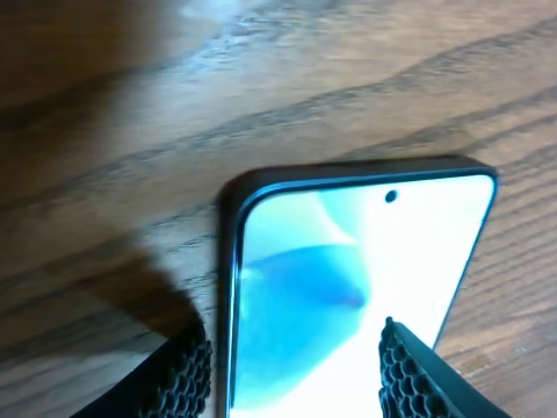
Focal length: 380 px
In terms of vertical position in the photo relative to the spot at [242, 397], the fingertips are further up.
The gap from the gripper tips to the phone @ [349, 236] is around 3 cm.
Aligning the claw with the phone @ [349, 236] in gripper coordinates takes 2 cm right and 3 cm up.
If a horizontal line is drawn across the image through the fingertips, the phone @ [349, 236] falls above it.
